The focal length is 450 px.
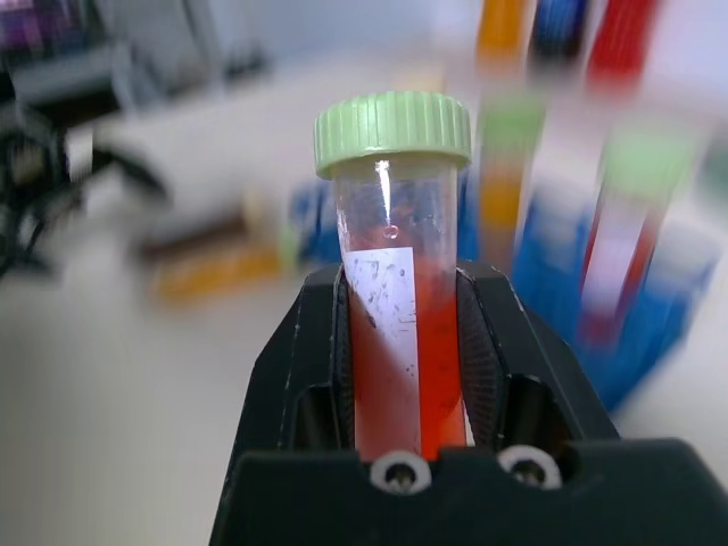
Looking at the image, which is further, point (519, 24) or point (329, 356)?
point (519, 24)

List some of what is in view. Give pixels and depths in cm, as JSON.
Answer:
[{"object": "red test tube", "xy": [398, 342], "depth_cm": 8.6}]

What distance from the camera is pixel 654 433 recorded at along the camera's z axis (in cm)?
21.4

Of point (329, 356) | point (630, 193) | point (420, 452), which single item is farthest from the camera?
point (630, 193)

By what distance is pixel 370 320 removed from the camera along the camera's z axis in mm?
87

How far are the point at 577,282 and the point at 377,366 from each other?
0.180 meters

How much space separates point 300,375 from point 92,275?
36.2cm

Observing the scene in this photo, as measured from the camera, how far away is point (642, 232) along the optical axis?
18.7 centimetres

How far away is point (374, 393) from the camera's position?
0.292 ft

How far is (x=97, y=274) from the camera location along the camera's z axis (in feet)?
1.186

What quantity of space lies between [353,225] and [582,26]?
65.3cm

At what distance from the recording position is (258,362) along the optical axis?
0.225 ft

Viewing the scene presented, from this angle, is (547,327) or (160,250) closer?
(547,327)

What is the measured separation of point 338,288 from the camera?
8.8cm

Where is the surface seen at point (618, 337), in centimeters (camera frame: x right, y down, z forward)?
(11.6, 3.0, 20.5)

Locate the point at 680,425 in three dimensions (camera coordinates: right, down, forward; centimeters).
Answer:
(15.2, 7.4, 21.6)

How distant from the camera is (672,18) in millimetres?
520

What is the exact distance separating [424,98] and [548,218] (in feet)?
0.721
